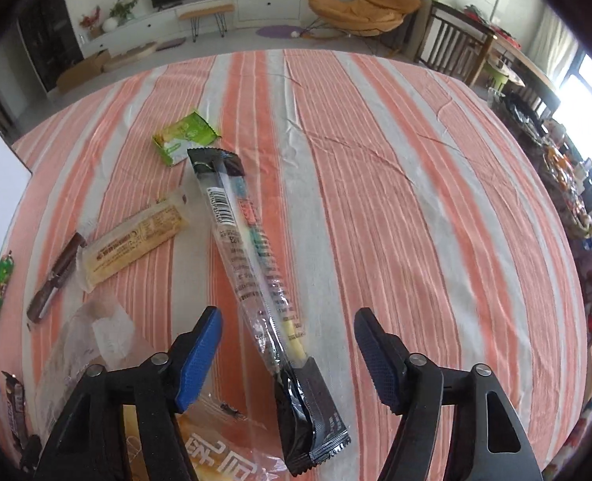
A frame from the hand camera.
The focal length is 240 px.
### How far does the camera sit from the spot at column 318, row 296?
0.144 meters

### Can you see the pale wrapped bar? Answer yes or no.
yes

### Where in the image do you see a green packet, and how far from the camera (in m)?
column 184, row 139, 0.185 meters

